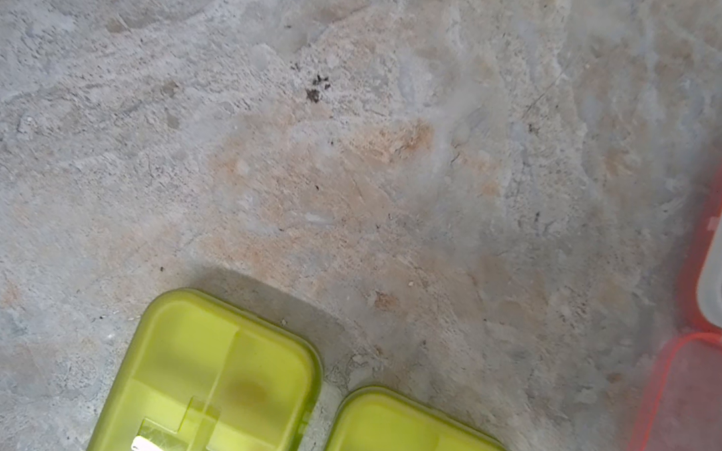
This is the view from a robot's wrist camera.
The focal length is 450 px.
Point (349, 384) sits 17.8 centimetres from the camera.
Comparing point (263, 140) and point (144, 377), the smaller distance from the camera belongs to point (144, 377).
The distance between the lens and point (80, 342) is 18.0 centimetres.
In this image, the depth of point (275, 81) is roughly 19.0 centimetres.
